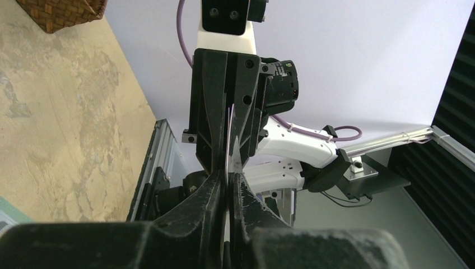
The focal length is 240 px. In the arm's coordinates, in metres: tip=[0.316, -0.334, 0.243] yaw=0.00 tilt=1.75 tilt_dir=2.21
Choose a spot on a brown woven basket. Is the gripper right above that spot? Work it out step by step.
Brown woven basket: at (56, 14)
Spot straight below the gripper: left of the picture
Offset right in the picture ≈ -0.216 m (measured in the arm's xy plane; from this camera angle, the point appears right of the landing spot)
Offset up in the picture ≈ 0.212 m
Picture right, in the arm's axes = (cos(yaw), sin(yaw)) = (cos(0.00), sin(0.00)) = (1.000, 0.000)
Picture up, in the arm's axes = (-sin(yaw), cos(yaw)) = (0.000, 1.000)
Move = offset right · picture right + offset up · picture up = -0.216 · (1.000, 0.000) + 0.212 · (0.000, 1.000) = (-0.216, 0.212) m
New position = tip + move = (0.316, -0.334) + (-0.216, 0.212) = (0.100, -0.122) m
Distance to move = √((-0.216)² + 0.212²) = 0.303 m
Lined up (within 0.02 m)? 0.303 ≥ 0.02, so no
